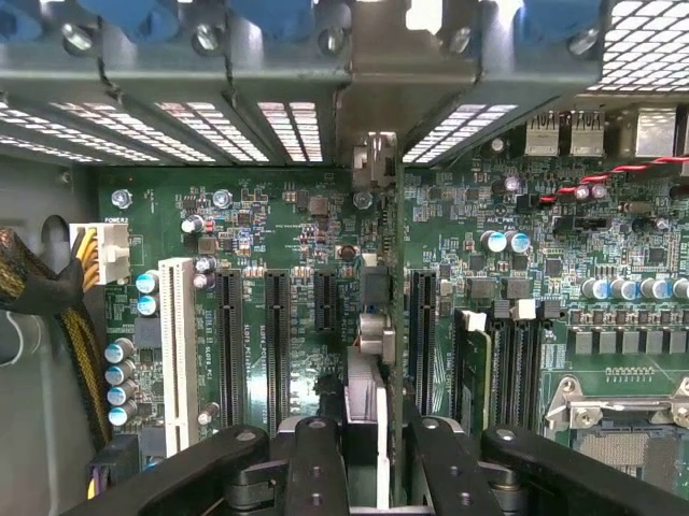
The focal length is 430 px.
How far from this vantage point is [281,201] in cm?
17.7

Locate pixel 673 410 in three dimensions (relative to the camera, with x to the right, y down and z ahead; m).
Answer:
(0.146, 0.065, 0.185)

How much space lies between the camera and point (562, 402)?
188mm

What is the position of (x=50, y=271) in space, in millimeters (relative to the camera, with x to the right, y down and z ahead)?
(-101, 3, 144)

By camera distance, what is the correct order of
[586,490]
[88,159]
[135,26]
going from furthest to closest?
[88,159] > [586,490] > [135,26]

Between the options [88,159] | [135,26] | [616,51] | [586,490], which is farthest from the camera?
[88,159]

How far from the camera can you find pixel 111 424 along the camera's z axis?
18.2cm

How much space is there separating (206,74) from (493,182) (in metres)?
0.140

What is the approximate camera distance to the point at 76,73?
0.068 meters

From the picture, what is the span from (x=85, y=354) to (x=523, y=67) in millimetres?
179

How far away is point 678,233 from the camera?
18.3 cm

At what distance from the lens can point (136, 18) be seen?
60 mm

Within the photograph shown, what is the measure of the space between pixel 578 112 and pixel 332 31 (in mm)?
134

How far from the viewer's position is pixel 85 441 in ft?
0.579

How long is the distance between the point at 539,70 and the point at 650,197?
150 millimetres

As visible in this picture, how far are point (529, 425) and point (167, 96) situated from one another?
0.188 m

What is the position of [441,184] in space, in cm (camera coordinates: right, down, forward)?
(4.2, -3.3, 17.9)

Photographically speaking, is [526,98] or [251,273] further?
[251,273]

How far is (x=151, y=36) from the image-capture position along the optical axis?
64 millimetres

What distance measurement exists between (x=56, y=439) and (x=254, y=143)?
0.137 metres

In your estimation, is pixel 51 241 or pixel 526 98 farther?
pixel 51 241

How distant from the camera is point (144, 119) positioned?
9.5 cm

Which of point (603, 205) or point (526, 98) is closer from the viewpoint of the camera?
point (526, 98)
